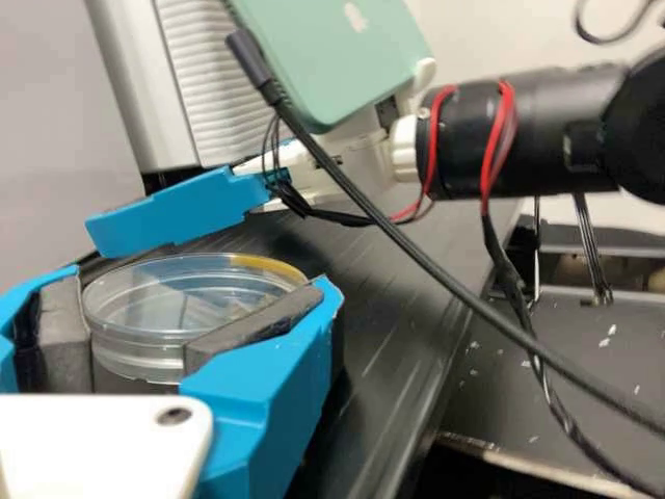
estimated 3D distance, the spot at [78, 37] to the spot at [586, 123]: 41.6 centimeters
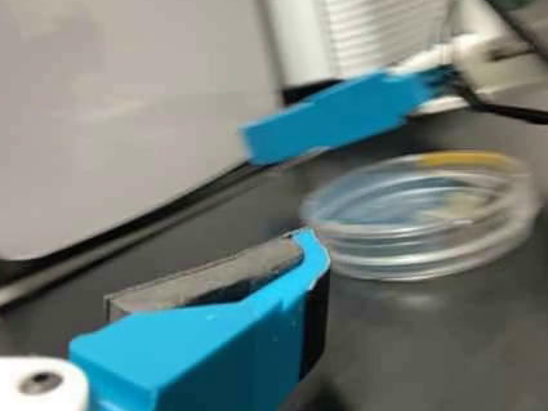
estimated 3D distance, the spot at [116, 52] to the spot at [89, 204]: 11.6 centimeters
